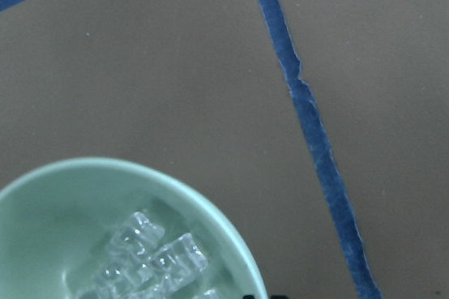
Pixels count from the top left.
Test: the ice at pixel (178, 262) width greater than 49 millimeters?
no
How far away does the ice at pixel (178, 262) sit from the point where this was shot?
around 17.4 centimeters
